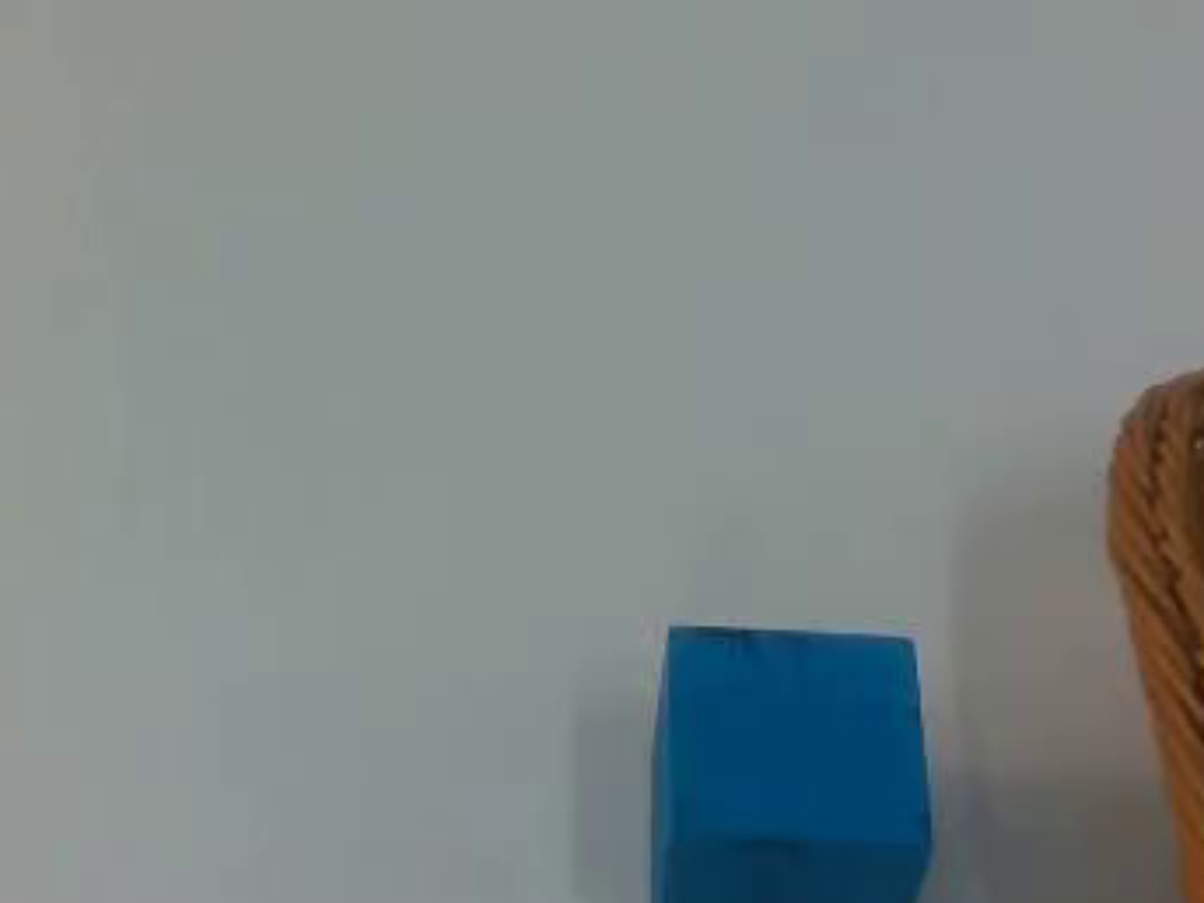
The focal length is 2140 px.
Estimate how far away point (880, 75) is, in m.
0.625
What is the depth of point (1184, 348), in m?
0.552
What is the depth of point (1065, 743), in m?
0.473
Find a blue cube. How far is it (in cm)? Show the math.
Pixel: (785, 768)
Edge pixels: (657, 792), (927, 800)
Apparent span = sqrt((927 - 657)**2 + (800 - 792)**2) = 270 px
Real span ~ 5.1 cm
Distance from the camera = focal length * real span / apparent span = 2140 * 5.1 / 270 = 40.4 cm
